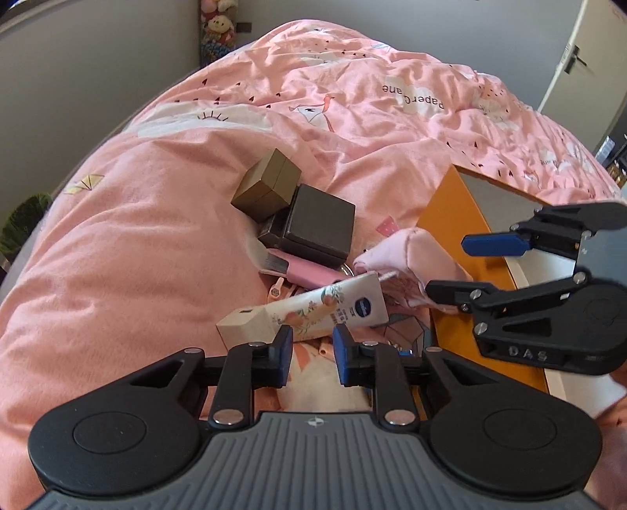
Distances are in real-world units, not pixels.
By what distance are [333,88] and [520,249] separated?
0.550 m

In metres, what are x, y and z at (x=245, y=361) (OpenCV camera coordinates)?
(-0.022, 0.032, 0.090)

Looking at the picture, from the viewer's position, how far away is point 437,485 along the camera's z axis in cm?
3.9

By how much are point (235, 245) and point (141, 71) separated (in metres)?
1.687

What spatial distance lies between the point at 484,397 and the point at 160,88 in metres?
2.044

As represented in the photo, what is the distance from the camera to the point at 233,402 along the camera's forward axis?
0.067 m

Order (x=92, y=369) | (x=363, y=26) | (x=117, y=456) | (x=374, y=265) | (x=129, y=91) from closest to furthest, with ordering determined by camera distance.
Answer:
(x=117, y=456) → (x=92, y=369) → (x=374, y=265) → (x=129, y=91) → (x=363, y=26)

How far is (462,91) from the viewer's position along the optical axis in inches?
24.82

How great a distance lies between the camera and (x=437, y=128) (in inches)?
21.32

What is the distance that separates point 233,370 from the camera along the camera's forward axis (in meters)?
0.083

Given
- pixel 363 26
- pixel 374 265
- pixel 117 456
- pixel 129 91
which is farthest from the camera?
pixel 363 26

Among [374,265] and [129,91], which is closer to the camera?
[374,265]

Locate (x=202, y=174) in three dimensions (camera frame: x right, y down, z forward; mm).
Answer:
(-122, -94, 291)

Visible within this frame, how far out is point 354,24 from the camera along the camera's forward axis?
4.842 ft

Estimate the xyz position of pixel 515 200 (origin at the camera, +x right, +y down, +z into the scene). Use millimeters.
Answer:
(268, -82, 319)

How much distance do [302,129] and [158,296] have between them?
353mm

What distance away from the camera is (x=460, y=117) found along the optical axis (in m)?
0.599

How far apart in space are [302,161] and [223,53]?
1.895 meters

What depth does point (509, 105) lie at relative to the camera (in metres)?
0.745

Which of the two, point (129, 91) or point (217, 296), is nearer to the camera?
point (217, 296)

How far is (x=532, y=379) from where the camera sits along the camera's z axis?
149 mm

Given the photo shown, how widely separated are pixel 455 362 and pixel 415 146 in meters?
0.431

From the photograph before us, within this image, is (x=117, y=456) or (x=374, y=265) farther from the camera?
(x=374, y=265)
